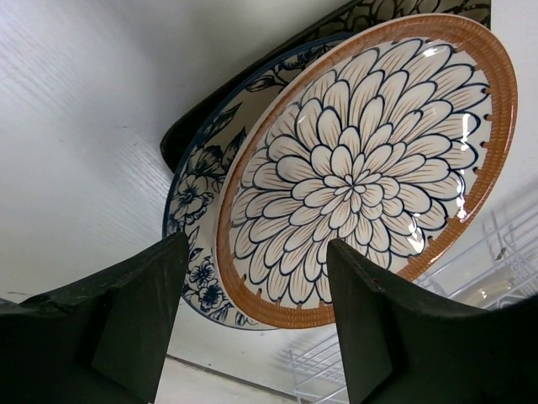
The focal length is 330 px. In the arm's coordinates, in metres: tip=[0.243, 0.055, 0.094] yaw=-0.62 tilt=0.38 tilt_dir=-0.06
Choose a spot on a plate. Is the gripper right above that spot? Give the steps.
Plate: at (378, 153)
Where the gripper would land: (241, 206)
Gap right in the image ~ 0.095 m
Gap up in the image ~ 0.001 m
Image right, in the arm's axes = (cos(yaw), sin(yaw)) = (cos(-0.62), sin(-0.62)) = (0.814, -0.581)
Image up, in the arm's axes = (-sin(yaw), cos(yaw)) = (0.581, 0.814)
Move = gap right * image right + gap up * image up = 0.095 * (0.814, -0.581) + 0.001 * (0.581, 0.814) = (0.078, -0.054) m
New position = tip + move = (0.243, 0.055) + (0.078, -0.054) = (0.321, 0.001) m
Distance to move = sqrt(0.078**2 + (-0.054)**2) = 0.095 m
Lined up (within 0.02 m)? 0.095 >= 0.02, so no
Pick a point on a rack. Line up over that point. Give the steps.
Rack: at (507, 252)
Where the gripper would land: (241, 206)
Gap right in the image ~ 0.374 m
Gap up in the image ~ -0.219 m
Image right, in the arm's axes = (cos(yaw), sin(yaw)) = (cos(-0.62), sin(-0.62)) = (0.814, -0.581)
Image up, in the arm's axes = (-sin(yaw), cos(yaw)) = (0.581, 0.814)
Move = gap right * image right + gap up * image up = 0.374 * (0.814, -0.581) + (-0.219) * (0.581, 0.814) = (0.177, -0.396) m
New position = tip + move = (0.243, 0.055) + (0.177, -0.396) = (0.420, -0.341) m
Distance to move = sqrt(0.177**2 + (-0.396)**2) = 0.434 m
Lined up before the move (within 0.02 m)? 0.434 >= 0.02, so no
